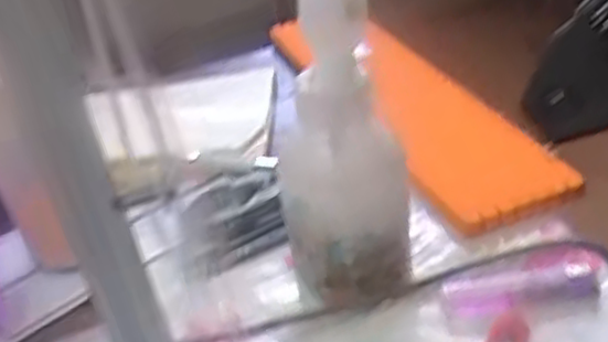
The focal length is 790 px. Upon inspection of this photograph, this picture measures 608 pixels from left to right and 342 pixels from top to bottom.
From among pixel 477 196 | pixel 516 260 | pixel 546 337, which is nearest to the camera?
pixel 546 337

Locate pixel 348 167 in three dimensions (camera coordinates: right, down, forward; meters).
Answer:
(0.022, -0.002, 0.395)

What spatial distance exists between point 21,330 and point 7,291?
0.039 m

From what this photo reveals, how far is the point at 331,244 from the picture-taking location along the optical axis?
41.0cm

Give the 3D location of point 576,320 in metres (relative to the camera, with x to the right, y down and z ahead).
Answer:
(0.135, 0.074, 0.396)

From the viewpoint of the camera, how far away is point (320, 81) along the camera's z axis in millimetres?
391

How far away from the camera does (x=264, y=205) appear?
497mm

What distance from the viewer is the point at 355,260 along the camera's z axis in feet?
1.360

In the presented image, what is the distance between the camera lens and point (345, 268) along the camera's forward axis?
1.372 feet

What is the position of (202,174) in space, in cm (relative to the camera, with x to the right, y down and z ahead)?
(-7.1, 0.3, 54.9)

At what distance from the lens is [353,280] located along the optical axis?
42.5 centimetres

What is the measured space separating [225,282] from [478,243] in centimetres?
14.9

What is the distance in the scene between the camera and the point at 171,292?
0.458 m

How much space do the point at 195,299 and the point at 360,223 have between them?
0.381ft

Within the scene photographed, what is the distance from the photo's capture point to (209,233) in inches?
19.35

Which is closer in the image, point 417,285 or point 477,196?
point 417,285

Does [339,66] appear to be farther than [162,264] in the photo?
No

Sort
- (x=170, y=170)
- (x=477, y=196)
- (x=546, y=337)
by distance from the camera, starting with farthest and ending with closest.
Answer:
(x=477, y=196), (x=170, y=170), (x=546, y=337)

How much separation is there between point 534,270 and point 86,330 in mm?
253

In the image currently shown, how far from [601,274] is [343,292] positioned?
136 mm

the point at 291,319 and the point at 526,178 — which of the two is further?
the point at 526,178

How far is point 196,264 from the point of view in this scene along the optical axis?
18.68 inches

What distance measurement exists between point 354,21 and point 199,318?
0.621 ft
